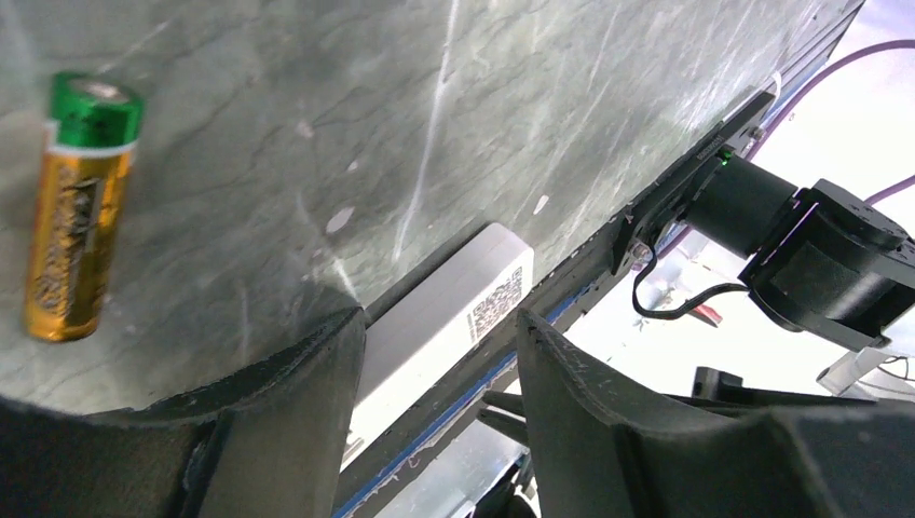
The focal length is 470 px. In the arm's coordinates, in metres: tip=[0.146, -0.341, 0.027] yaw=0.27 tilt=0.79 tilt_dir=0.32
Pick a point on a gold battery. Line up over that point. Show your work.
Gold battery: at (96, 108)
Spot straight below the gripper: (399, 283)
Offset right in the image ≈ -0.051 m
Offset up in the image ≈ 0.091 m
Image right, in the arm's axes = (cos(yaw), sin(yaw)) = (cos(0.27), sin(0.27)) = (0.964, 0.267)
Image up, in the arm's axes = (-sin(yaw), cos(yaw)) = (-0.267, 0.964)
Move = offset right * image right + offset up * image up = -0.051 * (0.964, 0.267) + 0.091 * (-0.267, 0.964) = (-0.073, 0.074) m
Target = tip + move = (0.146, -0.341) + (-0.073, 0.074) = (0.073, -0.267) m
Length of the move = sqrt((-0.073)^2 + 0.074^2) = 0.104 m
Lined up to begin with (within 0.02 m)? 0.104 >= 0.02, so no
